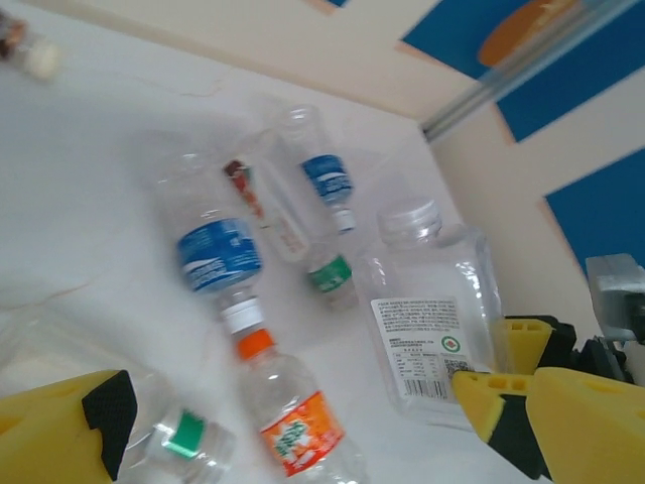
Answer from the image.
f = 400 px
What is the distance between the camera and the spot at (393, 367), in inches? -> I'd say 11.3in.
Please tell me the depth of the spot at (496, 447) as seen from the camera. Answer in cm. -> Looks like 23.6cm.
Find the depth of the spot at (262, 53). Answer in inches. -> Estimated at 20.5in.
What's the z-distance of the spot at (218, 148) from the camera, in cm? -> Somewhere near 43.8cm.
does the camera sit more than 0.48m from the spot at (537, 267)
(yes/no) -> yes
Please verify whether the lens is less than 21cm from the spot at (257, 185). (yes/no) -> no
